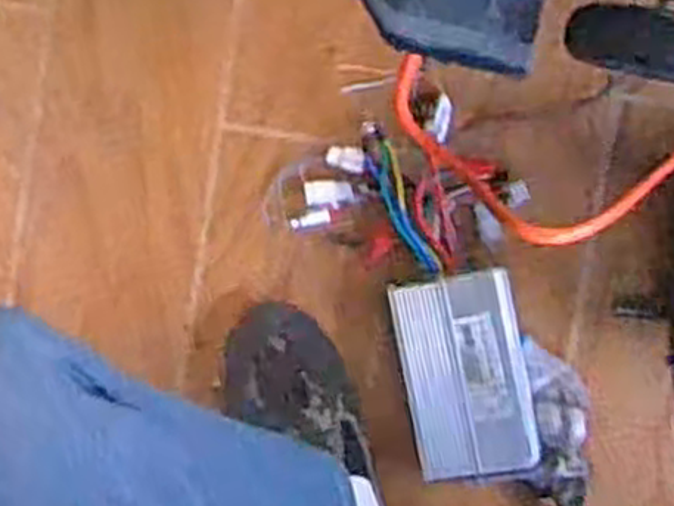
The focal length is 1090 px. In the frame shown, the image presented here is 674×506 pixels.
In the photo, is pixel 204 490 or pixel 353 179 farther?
pixel 353 179

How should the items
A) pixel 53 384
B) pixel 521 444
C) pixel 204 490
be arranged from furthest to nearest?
pixel 521 444, pixel 204 490, pixel 53 384

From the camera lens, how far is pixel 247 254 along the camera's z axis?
2.791 feet

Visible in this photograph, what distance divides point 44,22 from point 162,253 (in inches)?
8.00

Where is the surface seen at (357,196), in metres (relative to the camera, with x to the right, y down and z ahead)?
(0.016, -0.042, 0.825)

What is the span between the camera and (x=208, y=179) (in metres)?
0.857

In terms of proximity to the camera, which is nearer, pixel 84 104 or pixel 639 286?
pixel 639 286

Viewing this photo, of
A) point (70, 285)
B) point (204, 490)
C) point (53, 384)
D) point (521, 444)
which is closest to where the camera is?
point (53, 384)

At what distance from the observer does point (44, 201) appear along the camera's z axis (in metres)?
0.880

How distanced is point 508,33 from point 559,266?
0.276m

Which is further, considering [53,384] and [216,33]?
[216,33]

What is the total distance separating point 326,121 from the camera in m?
0.827

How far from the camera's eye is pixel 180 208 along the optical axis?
86.1 centimetres

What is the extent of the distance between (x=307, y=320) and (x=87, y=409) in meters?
0.343

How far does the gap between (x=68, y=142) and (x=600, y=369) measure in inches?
17.71

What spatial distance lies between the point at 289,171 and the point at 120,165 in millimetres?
137

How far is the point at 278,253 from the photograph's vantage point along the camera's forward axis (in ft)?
2.774

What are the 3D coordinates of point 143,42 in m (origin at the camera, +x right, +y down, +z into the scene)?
(-0.150, -0.164, 0.864)

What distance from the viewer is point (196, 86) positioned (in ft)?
2.812

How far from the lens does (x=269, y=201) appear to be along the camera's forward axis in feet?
2.777

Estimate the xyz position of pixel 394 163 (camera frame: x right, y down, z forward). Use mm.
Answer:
(43, -67, 809)

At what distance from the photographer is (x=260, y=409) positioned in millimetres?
823

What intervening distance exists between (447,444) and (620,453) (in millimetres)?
140
